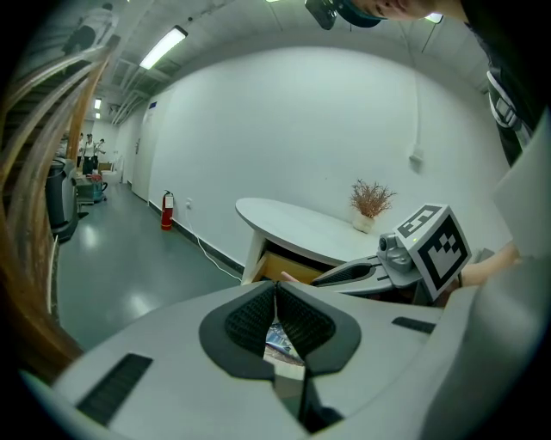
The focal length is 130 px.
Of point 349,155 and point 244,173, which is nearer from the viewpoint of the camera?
point 349,155

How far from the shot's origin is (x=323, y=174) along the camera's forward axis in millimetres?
786

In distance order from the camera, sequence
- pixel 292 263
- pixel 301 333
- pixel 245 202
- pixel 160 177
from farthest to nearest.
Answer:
1. pixel 160 177
2. pixel 245 202
3. pixel 292 263
4. pixel 301 333

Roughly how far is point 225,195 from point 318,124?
911 millimetres

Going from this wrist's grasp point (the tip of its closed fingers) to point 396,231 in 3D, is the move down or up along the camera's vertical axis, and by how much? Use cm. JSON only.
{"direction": "up", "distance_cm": 3.3}

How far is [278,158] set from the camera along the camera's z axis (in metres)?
0.876

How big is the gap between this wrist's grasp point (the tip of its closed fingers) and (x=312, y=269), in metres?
0.335

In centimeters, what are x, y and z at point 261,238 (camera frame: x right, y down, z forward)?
(-4.4, 6.8, 40.3)

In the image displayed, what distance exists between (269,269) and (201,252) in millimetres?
1129

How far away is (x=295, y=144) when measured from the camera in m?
0.820

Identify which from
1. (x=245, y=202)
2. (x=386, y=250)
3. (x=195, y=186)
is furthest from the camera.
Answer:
(x=195, y=186)

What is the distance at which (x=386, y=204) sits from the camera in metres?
0.549

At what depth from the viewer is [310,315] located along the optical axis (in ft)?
0.213

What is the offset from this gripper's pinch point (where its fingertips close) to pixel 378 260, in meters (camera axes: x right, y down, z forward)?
(0.136, 0.008, 0.039)

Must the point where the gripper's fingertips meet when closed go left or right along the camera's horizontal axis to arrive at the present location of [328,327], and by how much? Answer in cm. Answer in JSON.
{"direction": "right", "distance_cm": 1.8}

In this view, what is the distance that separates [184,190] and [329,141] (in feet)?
4.946

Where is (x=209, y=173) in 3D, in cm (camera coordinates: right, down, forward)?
(-62.2, -41.6, 112.6)

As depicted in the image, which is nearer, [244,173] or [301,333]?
[301,333]

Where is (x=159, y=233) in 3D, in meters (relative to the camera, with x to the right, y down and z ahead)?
(-1.416, 0.204, 1.281)

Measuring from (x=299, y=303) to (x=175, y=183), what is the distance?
1.864 meters

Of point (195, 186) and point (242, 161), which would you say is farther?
point (195, 186)

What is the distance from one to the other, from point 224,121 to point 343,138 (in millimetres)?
1034

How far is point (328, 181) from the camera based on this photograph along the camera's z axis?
0.781 m

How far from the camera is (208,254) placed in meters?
1.238

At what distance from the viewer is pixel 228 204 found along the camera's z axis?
3.562ft

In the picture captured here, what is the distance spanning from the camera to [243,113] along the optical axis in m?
0.927

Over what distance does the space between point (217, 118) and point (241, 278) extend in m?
1.543
